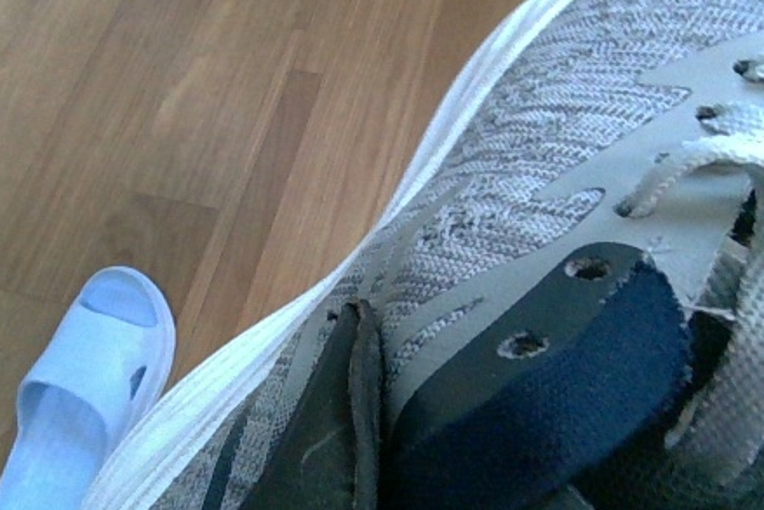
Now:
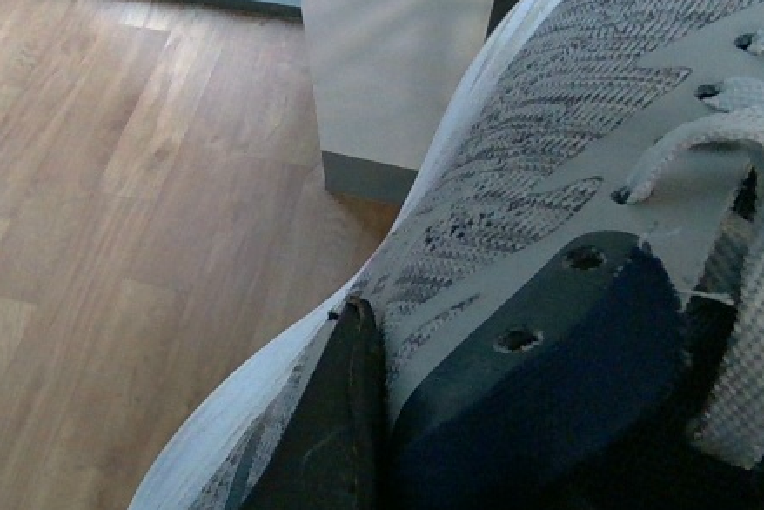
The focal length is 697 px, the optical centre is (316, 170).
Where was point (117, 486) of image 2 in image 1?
hidden
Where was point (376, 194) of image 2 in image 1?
hidden
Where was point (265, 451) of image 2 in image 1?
on the gripper
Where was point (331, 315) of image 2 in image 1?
on the gripper
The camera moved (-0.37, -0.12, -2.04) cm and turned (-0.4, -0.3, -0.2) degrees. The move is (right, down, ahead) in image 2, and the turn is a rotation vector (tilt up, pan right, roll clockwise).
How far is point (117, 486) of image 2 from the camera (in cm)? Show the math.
In image 1: hidden, so can't triangulate
Depth ≈ 85.6 cm
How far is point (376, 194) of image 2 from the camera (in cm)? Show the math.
In image 1: hidden, so can't triangulate
Depth ≈ 101.2 cm
